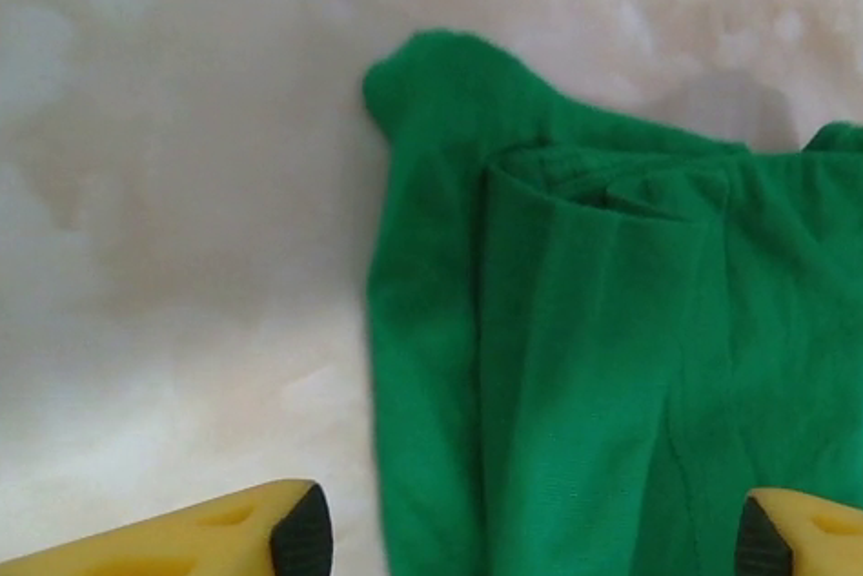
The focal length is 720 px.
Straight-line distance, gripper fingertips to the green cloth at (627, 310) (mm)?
69 millimetres

